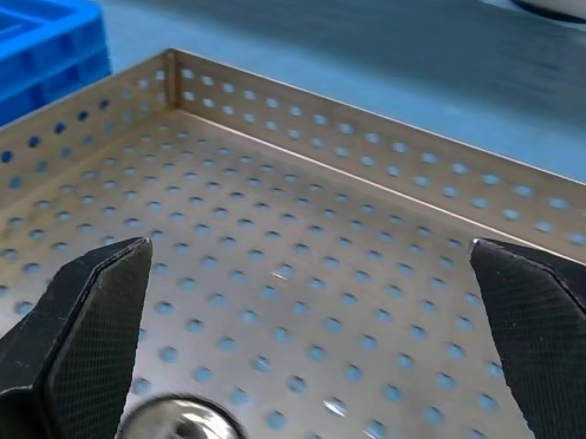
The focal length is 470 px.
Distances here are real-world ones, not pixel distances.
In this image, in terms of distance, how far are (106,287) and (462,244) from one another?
0.192 meters

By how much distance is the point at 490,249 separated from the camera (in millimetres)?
97

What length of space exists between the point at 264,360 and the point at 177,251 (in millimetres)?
65

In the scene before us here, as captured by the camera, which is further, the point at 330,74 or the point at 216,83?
the point at 330,74

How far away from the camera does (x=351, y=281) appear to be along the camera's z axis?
20.7cm

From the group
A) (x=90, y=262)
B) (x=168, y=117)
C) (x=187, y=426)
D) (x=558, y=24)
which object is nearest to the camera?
(x=90, y=262)

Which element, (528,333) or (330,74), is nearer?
(528,333)

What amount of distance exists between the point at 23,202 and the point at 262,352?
0.140 m

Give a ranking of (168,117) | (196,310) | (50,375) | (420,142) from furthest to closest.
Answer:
(168,117)
(420,142)
(196,310)
(50,375)

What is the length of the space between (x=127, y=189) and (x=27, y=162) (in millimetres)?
50

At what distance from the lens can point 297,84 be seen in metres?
0.340

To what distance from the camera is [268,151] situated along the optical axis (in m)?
0.271

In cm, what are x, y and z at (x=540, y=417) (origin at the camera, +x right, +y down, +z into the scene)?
(4.0, 3.2, 8.0)

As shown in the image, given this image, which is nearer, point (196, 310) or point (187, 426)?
point (187, 426)

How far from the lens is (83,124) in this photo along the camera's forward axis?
246 mm

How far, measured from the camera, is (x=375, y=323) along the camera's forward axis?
0.191 meters

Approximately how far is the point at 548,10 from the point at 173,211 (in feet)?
1.532

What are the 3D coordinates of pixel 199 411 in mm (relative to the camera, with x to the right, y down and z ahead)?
(-31, 64, 156)

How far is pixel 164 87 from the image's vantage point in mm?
291

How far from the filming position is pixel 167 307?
0.185 m

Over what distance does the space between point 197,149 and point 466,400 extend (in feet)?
0.597

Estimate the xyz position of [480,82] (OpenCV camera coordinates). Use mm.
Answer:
(143, -106, 369)

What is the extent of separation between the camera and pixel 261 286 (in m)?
0.199
